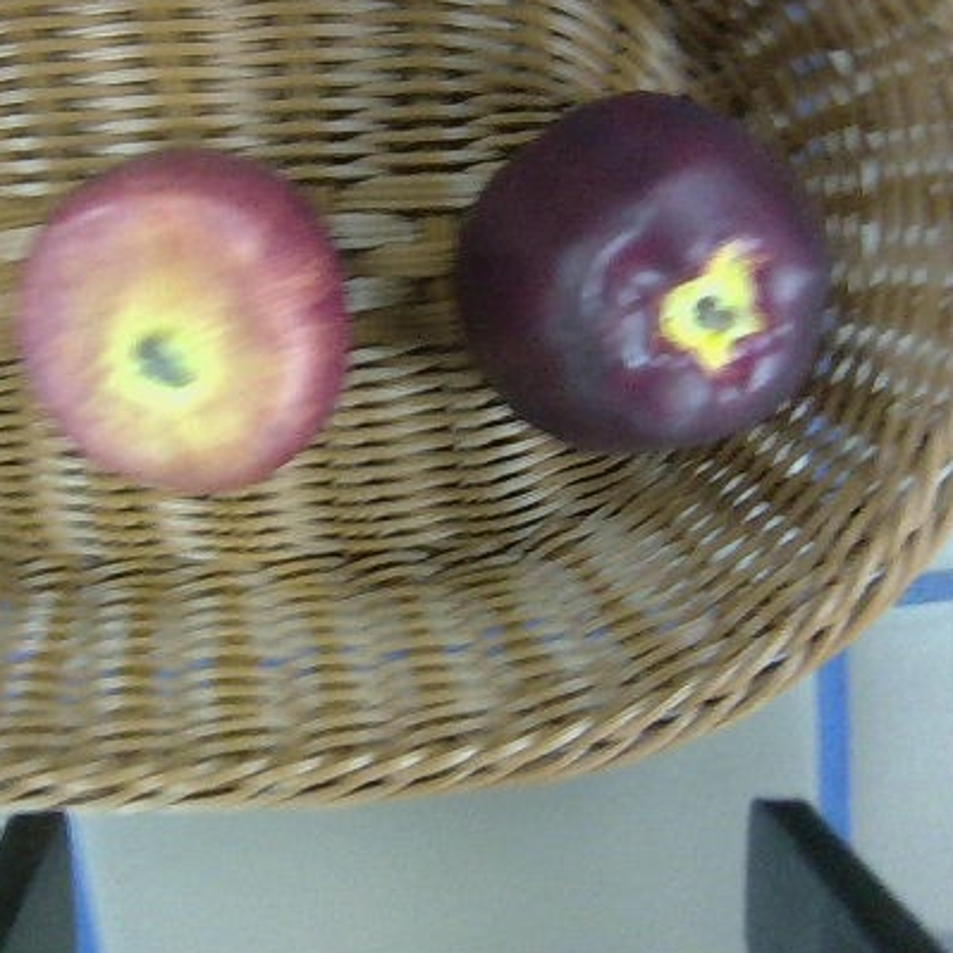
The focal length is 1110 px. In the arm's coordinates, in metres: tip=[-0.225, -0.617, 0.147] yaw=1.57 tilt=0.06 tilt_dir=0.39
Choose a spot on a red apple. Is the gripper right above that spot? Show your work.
Red apple: pixel (180, 297)
Spot straight below the gripper: (353, 552)
Error right in the image ≈ -0.036 m
Error up in the image ≈ 0.074 m
Image right, in the arm's axes = (cos(yaw), sin(yaw)) = (cos(1.57), sin(1.57)) = (0.001, 1.000)
Image up, in the arm's axes = (-sin(yaw), cos(yaw)) = (-1.000, 0.001)
Move = error right · image right + error up · image up = -0.036 · (0.001, 1.000) + 0.074 · (-1.000, 0.001) = (-0.074, -0.036) m
Target = tip + move = (-0.225, -0.617) + (-0.074, -0.036) = (-0.299, -0.653) m
Length of the move = √((-0.074)² + (-0.036)²) = 0.082 m
Lined up (within 0.02 m)? 0.082 ≥ 0.02, so no
